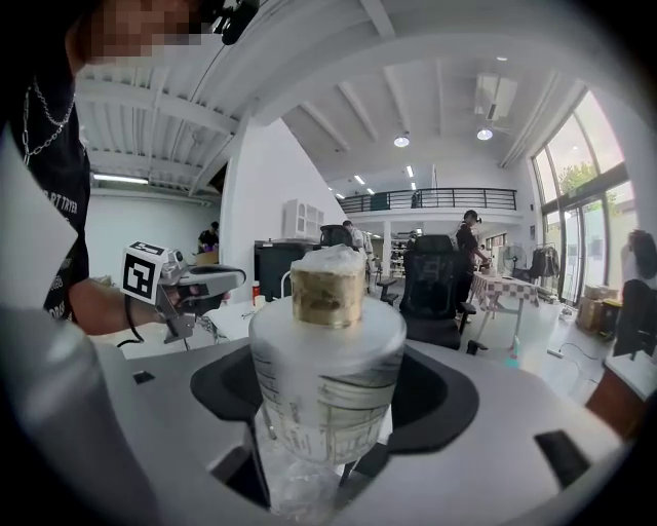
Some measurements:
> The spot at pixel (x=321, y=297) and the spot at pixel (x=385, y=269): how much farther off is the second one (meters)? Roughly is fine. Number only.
6.2
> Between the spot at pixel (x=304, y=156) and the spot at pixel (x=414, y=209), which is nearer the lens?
spot at pixel (x=304, y=156)
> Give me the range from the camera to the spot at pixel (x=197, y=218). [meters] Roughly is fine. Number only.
3.7
